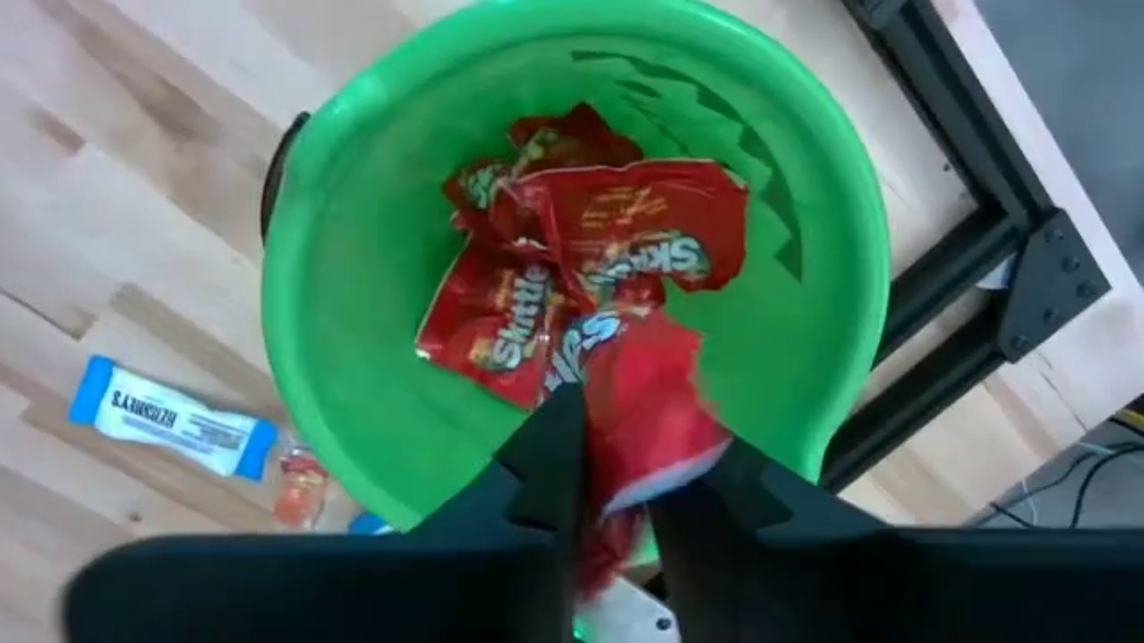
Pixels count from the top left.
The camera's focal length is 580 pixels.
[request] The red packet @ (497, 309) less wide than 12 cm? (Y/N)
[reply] Y
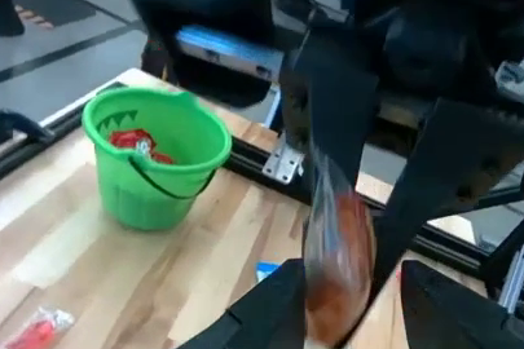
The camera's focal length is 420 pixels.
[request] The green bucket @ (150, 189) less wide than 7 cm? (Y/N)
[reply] N
